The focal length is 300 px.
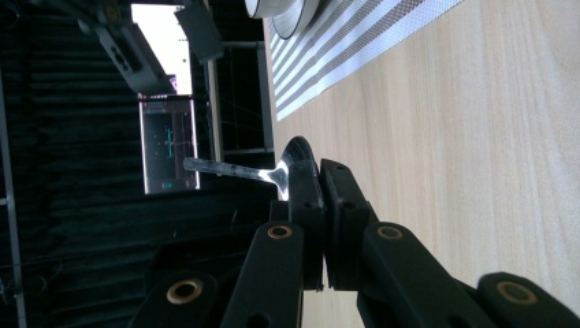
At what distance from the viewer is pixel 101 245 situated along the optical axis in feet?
6.856

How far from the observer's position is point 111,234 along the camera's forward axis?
6.889ft

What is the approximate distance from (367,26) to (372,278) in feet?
0.754

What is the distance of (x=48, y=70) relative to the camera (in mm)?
2001

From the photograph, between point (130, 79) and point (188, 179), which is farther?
point (188, 179)

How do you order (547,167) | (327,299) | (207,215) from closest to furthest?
(547,167) < (327,299) < (207,215)

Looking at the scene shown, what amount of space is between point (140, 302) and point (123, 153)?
1.092 metres

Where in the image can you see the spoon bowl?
(297, 149)

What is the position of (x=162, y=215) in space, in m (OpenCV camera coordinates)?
(-0.933, 0.372, 2.159)

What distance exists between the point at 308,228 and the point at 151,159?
7.119 feet

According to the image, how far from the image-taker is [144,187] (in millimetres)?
2022

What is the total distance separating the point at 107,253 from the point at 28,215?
57.0 centimetres

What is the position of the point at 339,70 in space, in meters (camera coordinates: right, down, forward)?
(0.050, -0.095, 0.300)

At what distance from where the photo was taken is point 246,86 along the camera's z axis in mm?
2213

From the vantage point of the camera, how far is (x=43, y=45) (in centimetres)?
199.4

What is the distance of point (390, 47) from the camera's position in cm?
21.9

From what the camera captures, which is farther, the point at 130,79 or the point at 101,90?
the point at 101,90

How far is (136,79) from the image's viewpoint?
168mm
